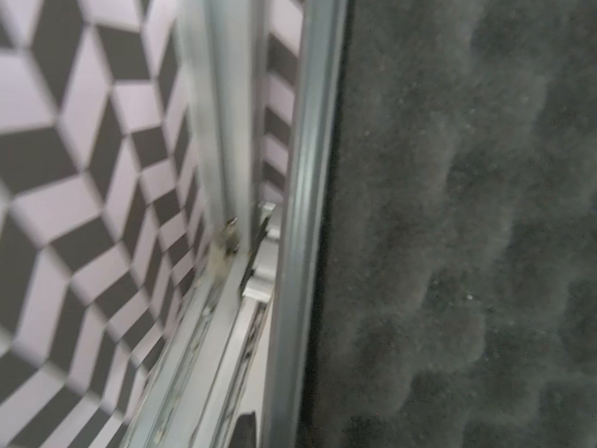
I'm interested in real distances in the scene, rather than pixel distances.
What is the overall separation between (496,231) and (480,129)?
0.068 ft

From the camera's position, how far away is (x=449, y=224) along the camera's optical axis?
0.279ft

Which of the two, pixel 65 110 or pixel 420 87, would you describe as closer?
pixel 420 87

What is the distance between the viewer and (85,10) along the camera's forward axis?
10.8 centimetres

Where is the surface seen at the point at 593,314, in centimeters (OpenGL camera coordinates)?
(6.3, -1.8, -9.5)

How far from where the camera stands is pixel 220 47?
0.576 feet

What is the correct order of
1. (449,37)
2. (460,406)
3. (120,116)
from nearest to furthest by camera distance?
(449,37), (460,406), (120,116)

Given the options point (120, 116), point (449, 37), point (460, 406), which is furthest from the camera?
point (120, 116)

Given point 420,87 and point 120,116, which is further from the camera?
point 120,116

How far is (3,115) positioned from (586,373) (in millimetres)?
157

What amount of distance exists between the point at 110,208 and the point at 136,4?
0.083 m

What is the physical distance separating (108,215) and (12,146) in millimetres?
66

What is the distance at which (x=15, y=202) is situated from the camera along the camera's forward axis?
101 mm

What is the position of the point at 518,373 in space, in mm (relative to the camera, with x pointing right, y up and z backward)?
(48, -31, -97)

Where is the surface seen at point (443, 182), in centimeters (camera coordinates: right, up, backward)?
(2.9, 0.8, -8.3)

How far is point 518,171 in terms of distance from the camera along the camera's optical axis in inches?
3.32

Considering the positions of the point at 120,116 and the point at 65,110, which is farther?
the point at 120,116

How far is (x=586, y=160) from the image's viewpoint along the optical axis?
0.086m

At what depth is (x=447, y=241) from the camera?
0.086 m

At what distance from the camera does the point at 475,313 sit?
91 mm

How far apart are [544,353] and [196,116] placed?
0.594 ft

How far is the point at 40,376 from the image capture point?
0.139 meters
